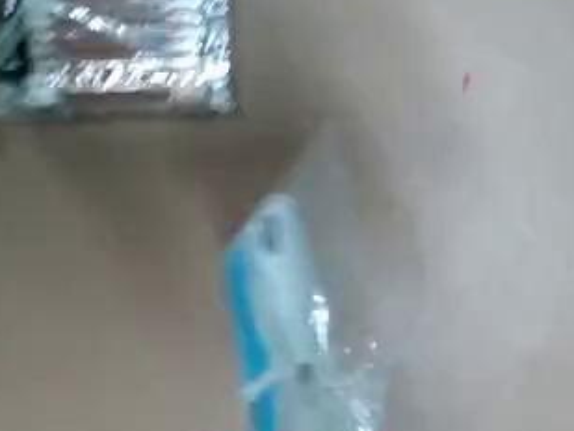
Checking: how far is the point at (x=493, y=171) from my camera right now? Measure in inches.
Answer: 11.9 inches.
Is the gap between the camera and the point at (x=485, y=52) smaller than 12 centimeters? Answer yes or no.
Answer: No.
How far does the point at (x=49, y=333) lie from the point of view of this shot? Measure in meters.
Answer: 0.331 meters.
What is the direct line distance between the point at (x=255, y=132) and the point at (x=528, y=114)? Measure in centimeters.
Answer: 11.5 centimeters.
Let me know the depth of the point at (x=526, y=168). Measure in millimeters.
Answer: 301 millimeters.
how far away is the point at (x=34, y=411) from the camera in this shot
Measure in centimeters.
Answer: 33.7 centimeters.
